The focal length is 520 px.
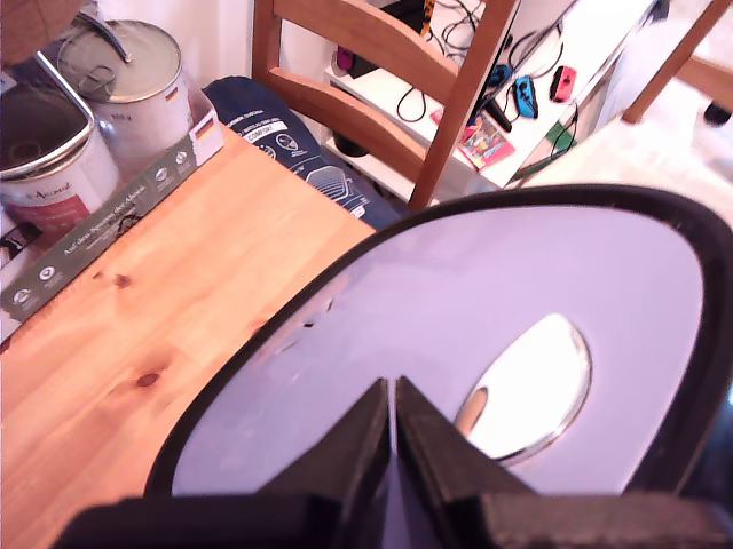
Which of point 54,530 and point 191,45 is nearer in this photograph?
point 54,530

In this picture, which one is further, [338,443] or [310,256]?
[310,256]

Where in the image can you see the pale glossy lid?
(481, 297)

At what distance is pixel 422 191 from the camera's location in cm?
81.2

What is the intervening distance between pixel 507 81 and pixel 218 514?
129.7 centimetres

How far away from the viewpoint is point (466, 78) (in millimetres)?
644

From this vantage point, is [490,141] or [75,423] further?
[490,141]

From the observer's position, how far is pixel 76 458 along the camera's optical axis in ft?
1.40

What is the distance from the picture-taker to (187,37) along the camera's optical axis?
0.75m

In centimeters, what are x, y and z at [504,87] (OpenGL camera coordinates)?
(30.9, 43.1, -120.6)

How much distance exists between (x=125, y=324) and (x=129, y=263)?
0.06 metres

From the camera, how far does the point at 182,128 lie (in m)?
0.51

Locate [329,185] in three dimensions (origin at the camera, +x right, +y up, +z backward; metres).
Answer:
(-0.056, 0.116, -0.690)

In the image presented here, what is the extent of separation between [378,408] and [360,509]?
0.089 feet

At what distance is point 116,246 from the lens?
517 mm

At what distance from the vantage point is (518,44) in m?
1.28

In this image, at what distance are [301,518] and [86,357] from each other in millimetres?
481

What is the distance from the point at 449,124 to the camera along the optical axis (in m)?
0.70
